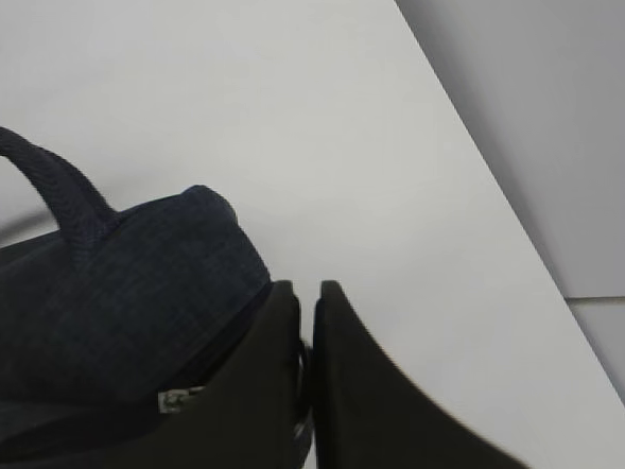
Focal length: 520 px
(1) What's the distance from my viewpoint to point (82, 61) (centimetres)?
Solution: It's 36.0 centimetres away.
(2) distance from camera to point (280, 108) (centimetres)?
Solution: The depth is 40.8 centimetres.
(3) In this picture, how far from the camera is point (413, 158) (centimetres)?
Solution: Maybe 44.3 centimetres.
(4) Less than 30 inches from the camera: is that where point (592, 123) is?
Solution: yep
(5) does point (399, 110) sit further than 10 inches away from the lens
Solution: yep
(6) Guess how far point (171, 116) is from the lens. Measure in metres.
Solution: 0.376 metres from the camera.
